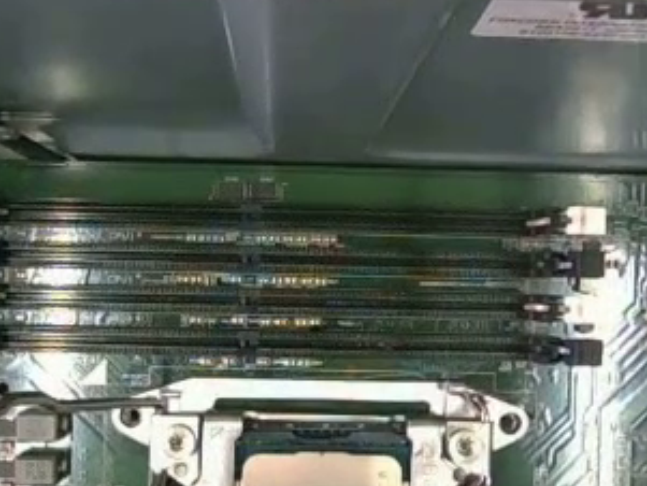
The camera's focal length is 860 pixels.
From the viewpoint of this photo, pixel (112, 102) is 0.168 m away.
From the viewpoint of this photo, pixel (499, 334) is 0.213 m away.
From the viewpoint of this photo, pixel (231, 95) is 0.156 m away.
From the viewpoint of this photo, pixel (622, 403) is 0.217 m away.
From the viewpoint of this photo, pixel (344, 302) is 0.213 m away.
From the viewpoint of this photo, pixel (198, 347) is 0.211 m away.
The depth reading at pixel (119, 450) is 0.210 m.
